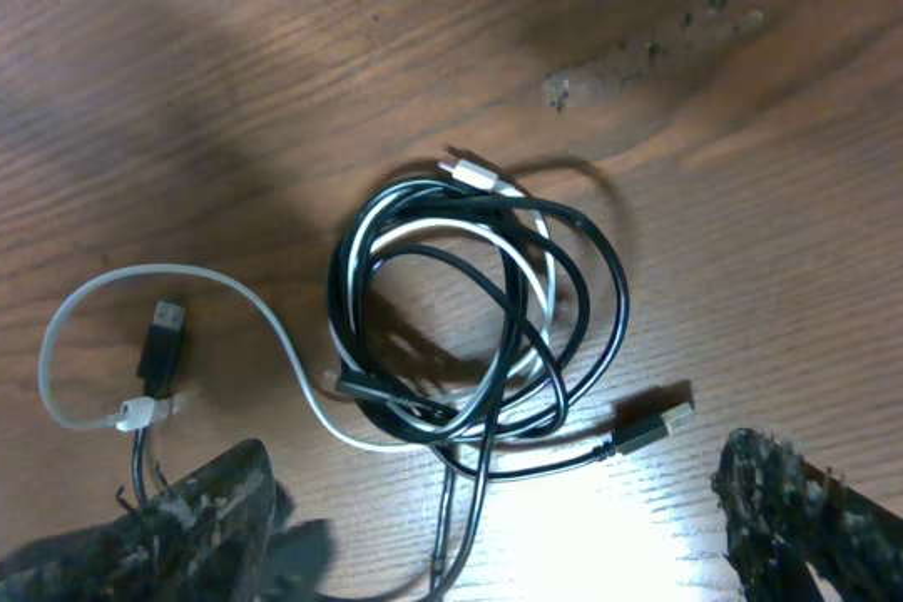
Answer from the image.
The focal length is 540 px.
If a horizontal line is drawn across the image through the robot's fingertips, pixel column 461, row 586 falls below it.
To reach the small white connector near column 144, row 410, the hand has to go left.
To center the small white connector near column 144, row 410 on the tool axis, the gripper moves 6.5 in left and 3.4 in down.
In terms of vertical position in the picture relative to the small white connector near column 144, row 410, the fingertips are further down.
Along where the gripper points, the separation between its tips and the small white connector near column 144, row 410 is 5.6 in.
